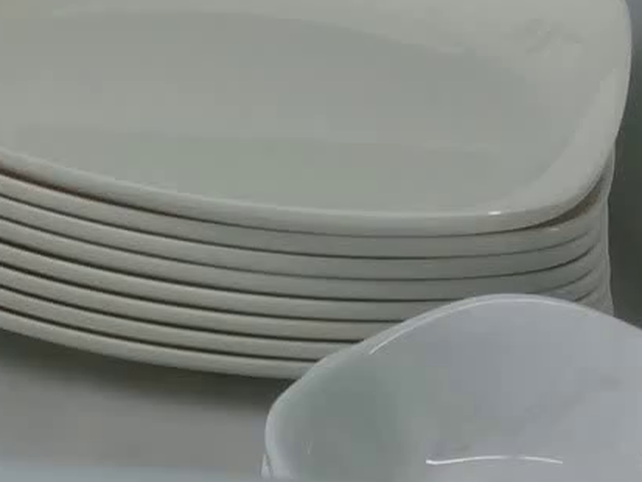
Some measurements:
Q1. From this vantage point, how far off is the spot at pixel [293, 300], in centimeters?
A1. About 38.3 centimeters.

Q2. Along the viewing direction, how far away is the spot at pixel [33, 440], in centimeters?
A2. About 39.3 centimeters.

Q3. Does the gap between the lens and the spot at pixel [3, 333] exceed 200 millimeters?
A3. Yes.

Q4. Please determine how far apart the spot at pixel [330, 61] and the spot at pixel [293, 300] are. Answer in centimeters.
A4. About 15.3 centimeters.

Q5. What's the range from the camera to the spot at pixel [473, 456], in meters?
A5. About 0.346 meters.

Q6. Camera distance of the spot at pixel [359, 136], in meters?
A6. About 0.463 meters.

